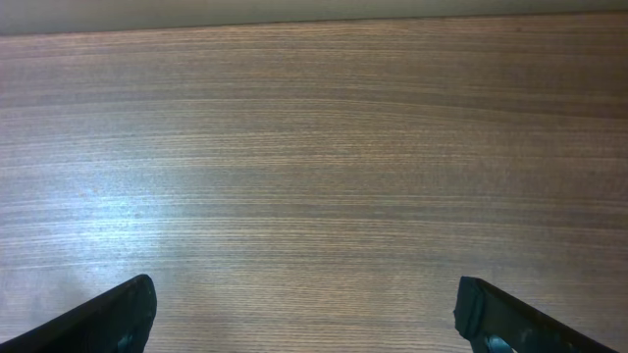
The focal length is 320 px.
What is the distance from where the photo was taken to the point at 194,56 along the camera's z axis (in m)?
0.38

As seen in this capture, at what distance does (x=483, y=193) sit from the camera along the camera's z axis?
0.32 metres

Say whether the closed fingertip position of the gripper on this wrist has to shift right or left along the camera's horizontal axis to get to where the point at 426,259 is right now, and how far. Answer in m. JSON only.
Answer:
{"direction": "right", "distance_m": 0.113}

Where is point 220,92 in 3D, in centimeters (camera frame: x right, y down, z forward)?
(-10.3, -9.5, 36.3)

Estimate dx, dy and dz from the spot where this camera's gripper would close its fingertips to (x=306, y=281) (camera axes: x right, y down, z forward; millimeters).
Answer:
(-4, 68, 213)

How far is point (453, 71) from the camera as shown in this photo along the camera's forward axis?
35.8cm

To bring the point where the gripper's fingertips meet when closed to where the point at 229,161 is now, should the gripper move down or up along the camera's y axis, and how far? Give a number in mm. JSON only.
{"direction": "up", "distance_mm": 50}

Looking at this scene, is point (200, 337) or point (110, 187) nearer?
point (200, 337)

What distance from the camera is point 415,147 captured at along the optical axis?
337 millimetres

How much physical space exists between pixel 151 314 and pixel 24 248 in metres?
0.34

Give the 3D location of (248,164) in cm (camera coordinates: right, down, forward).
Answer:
(-6.6, -1.2, 34.0)

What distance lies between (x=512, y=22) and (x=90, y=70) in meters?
0.50

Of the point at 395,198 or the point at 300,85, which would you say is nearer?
the point at 395,198

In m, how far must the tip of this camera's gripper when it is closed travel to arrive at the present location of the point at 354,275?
0.23

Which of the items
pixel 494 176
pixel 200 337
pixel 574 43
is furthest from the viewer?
pixel 574 43

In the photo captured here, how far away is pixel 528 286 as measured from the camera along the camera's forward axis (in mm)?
299

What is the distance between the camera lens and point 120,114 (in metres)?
0.36

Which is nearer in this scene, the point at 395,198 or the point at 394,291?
the point at 394,291

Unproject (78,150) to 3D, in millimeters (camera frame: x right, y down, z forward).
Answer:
(-260, -28, 352)

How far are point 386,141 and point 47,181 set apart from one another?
371 mm

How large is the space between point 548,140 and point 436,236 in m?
0.16

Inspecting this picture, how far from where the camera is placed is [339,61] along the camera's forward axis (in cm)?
36.6

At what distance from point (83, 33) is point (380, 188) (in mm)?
406

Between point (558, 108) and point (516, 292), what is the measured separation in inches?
8.00

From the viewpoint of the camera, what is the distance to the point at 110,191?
1.111ft

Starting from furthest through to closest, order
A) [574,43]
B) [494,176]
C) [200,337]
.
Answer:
[574,43] → [494,176] → [200,337]

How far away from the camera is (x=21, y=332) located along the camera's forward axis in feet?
1.01
